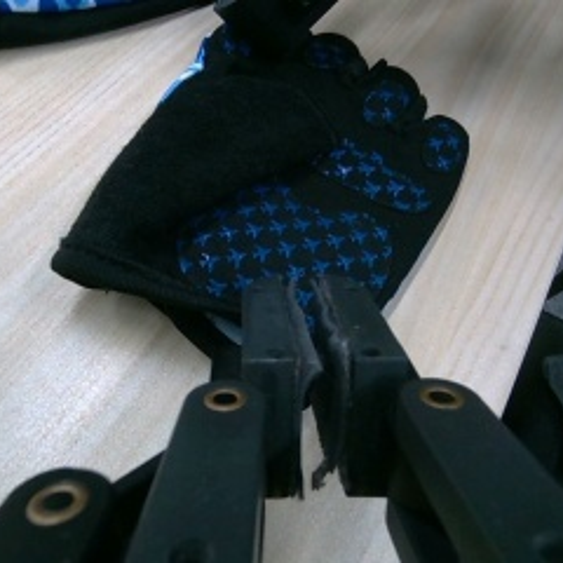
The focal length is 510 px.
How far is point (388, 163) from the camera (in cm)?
14.0
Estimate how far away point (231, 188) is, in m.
0.119
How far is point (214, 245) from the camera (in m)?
0.111
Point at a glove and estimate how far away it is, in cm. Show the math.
Location: (282, 177)
Opposite edges: (148, 120), (401, 277)
Size in pixels = √((401 − 148)² + (277 − 120)²) = 298 px
Physical size ≈ 7.2 cm
Distance from the camera = focal length × physical size ÷ size in pixels = 510 × 7.2 ÷ 298 = 12.3 cm
